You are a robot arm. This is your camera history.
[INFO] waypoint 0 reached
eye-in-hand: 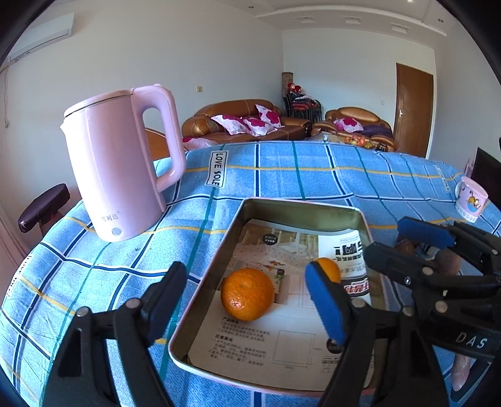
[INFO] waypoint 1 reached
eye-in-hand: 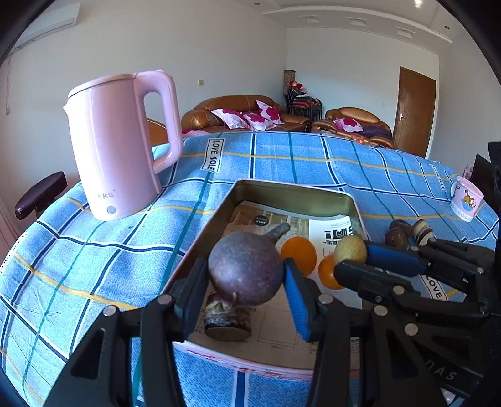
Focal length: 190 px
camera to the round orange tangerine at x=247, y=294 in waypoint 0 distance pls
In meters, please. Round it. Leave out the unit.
0.14
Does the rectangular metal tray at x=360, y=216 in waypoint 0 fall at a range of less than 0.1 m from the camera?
nope
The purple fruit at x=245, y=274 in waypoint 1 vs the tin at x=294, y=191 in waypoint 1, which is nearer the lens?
purple fruit
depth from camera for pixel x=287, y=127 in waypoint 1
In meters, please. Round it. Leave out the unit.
2.63
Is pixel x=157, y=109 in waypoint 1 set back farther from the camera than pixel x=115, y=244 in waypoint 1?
yep
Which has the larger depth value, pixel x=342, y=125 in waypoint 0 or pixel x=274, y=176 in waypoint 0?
pixel x=342, y=125 in waypoint 0
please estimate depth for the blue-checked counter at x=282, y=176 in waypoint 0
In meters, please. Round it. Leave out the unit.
0.35
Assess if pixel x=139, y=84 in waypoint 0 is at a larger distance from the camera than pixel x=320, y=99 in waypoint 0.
nope
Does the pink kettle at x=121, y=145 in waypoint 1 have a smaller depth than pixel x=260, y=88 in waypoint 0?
yep
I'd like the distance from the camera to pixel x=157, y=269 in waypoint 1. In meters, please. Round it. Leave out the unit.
0.17
